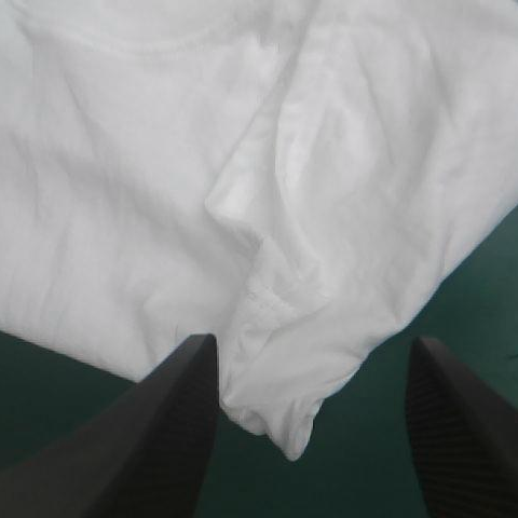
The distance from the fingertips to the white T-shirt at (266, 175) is 12.7cm.
